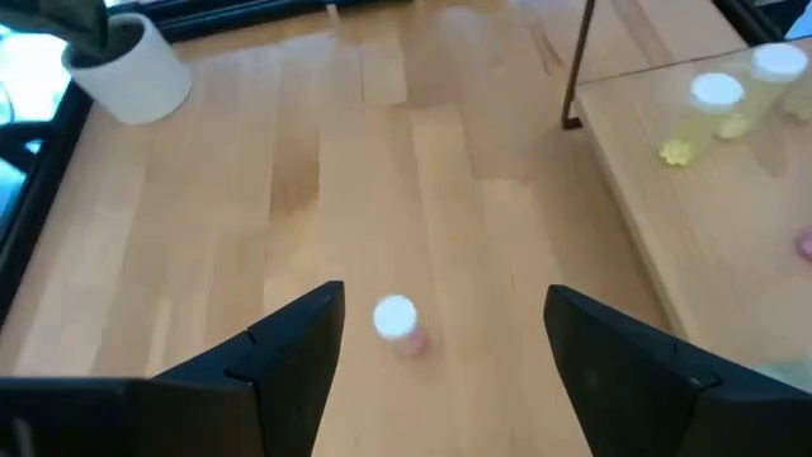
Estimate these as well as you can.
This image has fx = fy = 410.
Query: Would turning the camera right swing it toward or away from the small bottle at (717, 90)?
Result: Toward
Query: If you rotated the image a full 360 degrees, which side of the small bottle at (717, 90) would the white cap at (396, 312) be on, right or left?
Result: Left
